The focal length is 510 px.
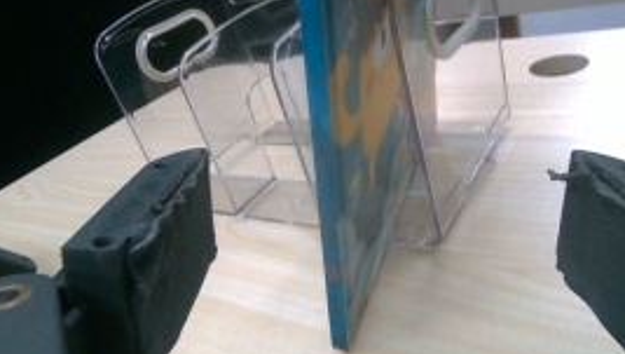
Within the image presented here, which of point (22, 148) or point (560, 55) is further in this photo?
point (22, 148)

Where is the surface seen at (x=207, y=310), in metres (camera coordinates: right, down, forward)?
(-0.060, 0.077, 0.303)

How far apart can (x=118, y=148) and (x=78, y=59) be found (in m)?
1.001

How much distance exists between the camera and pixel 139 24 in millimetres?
385

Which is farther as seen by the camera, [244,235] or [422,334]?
[244,235]

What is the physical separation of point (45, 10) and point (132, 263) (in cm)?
153.9

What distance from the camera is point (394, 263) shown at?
11.24 inches

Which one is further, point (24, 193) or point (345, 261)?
point (24, 193)

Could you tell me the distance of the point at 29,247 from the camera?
452 millimetres

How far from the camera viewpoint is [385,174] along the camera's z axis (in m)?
0.260

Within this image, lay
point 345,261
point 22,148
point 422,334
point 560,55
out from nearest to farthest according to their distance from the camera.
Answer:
point 345,261
point 422,334
point 560,55
point 22,148

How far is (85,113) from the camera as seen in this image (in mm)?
1489

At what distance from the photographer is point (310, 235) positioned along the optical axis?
1.097 ft

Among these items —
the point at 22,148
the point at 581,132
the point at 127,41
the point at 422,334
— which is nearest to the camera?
the point at 422,334

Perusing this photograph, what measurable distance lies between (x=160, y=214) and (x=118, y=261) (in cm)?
1.3

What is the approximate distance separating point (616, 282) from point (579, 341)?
15.1 centimetres

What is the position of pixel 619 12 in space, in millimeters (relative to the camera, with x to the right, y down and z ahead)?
(1048, -558, 1644)

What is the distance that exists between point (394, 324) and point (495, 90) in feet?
0.696

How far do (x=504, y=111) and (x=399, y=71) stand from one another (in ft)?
0.567

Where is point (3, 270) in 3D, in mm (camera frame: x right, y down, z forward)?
(-221, 67, 380)

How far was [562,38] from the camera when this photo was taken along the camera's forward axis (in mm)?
487

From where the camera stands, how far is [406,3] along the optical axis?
23.0cm

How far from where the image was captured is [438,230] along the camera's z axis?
281 millimetres
